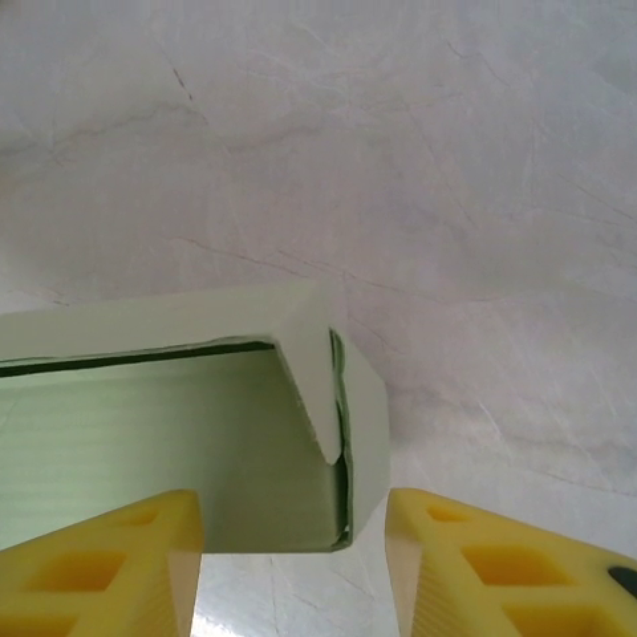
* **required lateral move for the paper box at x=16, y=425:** left
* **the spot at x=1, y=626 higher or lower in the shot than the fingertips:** lower
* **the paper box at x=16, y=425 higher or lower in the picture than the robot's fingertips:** higher
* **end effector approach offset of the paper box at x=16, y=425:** 2 centimetres
